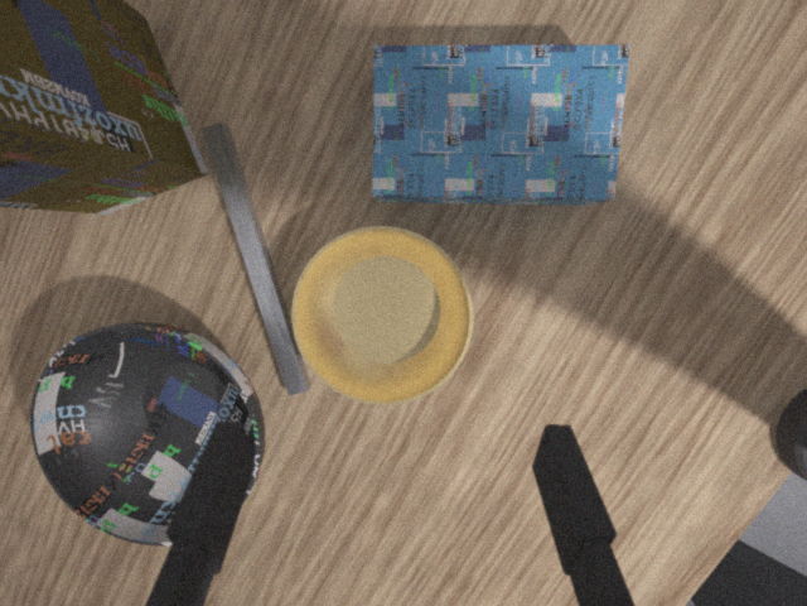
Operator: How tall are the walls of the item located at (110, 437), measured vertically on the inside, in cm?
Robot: 5.5 cm.
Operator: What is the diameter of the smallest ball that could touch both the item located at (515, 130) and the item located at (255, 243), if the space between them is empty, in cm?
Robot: 9.6 cm.
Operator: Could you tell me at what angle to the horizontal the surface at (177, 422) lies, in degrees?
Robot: 0°.
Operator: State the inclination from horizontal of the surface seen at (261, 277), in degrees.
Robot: 0°.
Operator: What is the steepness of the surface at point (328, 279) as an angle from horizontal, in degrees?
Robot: 48°.
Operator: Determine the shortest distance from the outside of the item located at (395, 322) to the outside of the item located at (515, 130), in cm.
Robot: 1.9 cm.
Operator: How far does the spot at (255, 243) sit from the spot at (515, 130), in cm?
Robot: 20.1 cm.
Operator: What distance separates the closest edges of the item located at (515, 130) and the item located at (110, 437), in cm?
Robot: 15.1 cm.
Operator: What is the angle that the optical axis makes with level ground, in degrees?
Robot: 80°.
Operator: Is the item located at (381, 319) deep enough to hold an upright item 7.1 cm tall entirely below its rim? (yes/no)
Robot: No.
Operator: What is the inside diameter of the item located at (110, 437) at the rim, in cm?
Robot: 16.2 cm.
